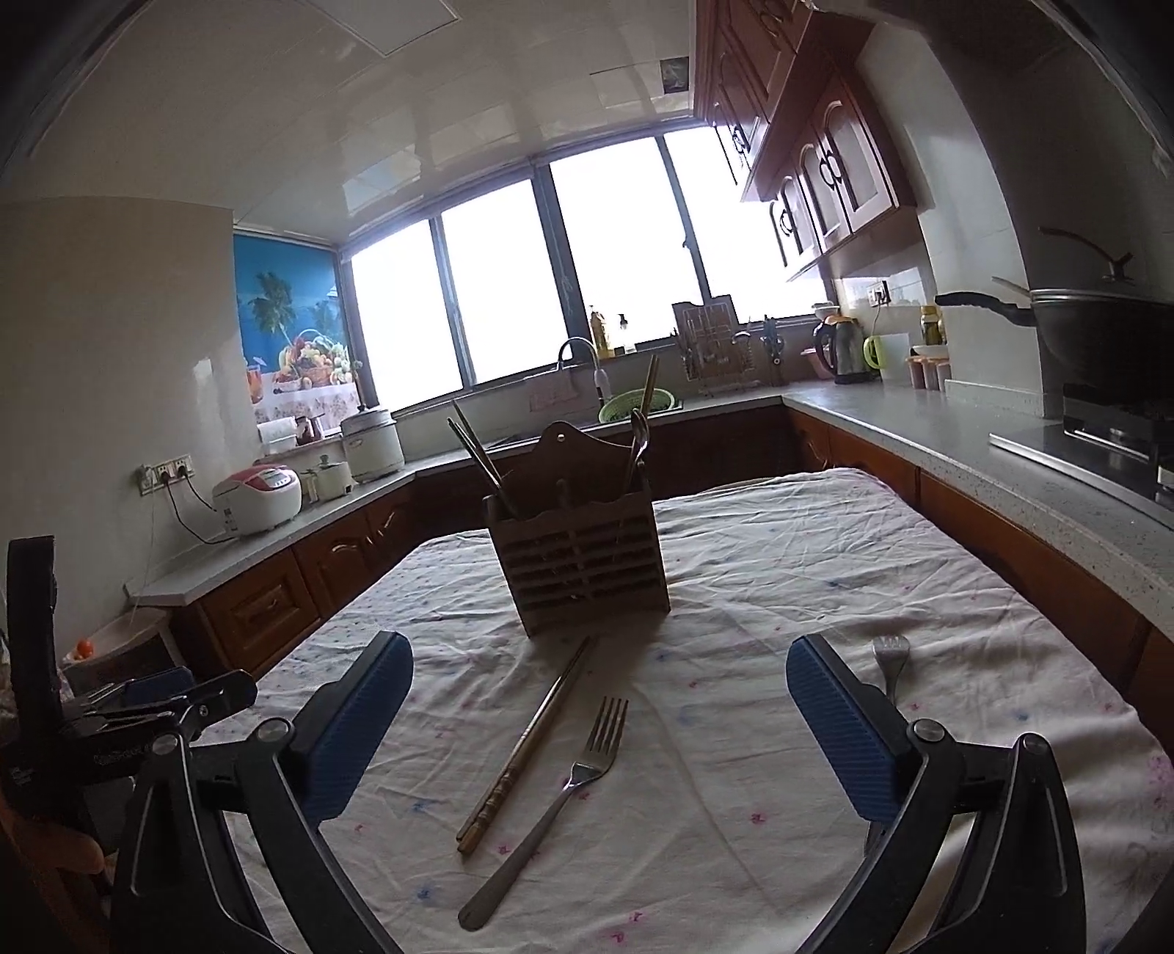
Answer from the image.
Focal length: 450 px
Prompt: Tell me how far into the scene the kettle at <841, 336> sits, measured from the camera. Round it. Answer in a sentence.
Response: From the lens, the kettle at <841, 336> is about 53 inches away.

Prompt: 9 inches: is the slatted wooden utensil holder at <585, 561> wider than that?
Response: no

Prompt: So which is further, the fork at <596, 756> or the slatted wooden utensil holder at <585, 561>? Answer in a sentence.
Response: Of the pair the fork at <596, 756> and the slatted wooden utensil holder at <585, 561>, the one farther out is the slatted wooden utensil holder.

